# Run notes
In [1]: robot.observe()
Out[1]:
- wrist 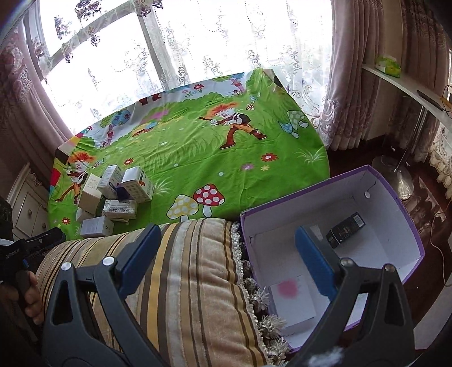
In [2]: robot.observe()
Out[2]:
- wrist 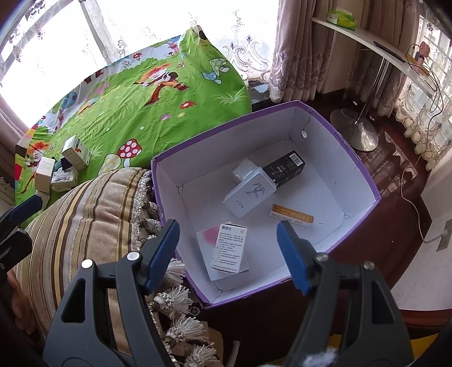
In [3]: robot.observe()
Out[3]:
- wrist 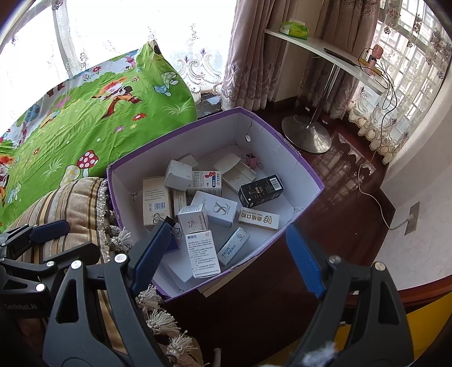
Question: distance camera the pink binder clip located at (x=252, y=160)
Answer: 386mm

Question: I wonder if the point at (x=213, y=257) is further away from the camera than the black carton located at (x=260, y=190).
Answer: no

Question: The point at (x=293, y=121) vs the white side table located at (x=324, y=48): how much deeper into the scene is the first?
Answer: 724mm

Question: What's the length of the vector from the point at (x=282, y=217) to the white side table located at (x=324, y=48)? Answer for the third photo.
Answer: 822mm

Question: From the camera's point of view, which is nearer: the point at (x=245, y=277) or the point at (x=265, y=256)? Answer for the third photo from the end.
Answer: the point at (x=245, y=277)

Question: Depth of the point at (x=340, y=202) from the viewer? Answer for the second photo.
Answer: 299mm

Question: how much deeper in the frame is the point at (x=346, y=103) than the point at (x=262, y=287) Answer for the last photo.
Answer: 477mm

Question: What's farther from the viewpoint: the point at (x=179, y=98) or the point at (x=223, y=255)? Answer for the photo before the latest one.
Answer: the point at (x=179, y=98)

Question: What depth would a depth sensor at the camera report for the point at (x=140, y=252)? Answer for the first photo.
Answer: 81mm

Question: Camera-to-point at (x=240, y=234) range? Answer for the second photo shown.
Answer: 235mm

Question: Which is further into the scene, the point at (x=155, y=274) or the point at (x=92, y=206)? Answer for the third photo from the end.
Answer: the point at (x=92, y=206)

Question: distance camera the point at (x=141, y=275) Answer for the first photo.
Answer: 76mm

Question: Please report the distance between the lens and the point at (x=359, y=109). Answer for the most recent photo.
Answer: 1104mm

